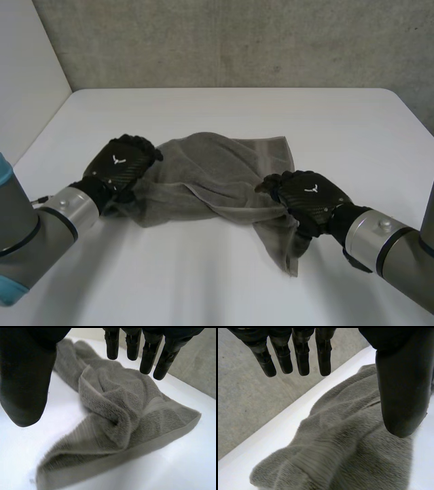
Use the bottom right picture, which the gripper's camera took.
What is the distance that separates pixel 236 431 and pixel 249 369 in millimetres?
272

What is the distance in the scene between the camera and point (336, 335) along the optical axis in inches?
32.34

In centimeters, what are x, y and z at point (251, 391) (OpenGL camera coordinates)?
(-33.5, 8.4, -58.5)

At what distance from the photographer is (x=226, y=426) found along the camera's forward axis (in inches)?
21.40

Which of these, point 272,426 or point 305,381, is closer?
point 272,426

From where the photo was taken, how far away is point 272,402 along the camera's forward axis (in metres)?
0.639

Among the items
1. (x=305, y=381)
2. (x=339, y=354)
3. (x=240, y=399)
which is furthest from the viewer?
(x=339, y=354)

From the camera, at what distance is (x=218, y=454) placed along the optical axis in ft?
1.752

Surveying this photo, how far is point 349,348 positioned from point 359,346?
0.328 ft

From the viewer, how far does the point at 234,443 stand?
1.842 ft

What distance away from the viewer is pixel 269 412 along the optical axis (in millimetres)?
635

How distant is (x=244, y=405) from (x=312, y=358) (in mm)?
427

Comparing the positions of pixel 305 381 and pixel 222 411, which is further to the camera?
pixel 305 381

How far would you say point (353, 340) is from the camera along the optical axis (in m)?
0.907

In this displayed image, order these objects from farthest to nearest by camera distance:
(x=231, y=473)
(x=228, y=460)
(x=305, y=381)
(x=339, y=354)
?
(x=339, y=354) > (x=305, y=381) > (x=228, y=460) > (x=231, y=473)

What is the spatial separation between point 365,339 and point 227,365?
0.880 m

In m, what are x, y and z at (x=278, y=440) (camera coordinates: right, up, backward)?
(-0.147, -0.094, -0.403)

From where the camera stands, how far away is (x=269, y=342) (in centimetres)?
61.4

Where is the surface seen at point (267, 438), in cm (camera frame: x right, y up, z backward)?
(-20.8, -9.8, -46.8)

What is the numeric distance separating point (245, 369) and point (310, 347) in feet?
1.151

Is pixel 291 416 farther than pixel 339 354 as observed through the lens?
No

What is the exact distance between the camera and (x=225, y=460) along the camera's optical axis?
1.616 feet

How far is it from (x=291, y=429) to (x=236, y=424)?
30.7 centimetres
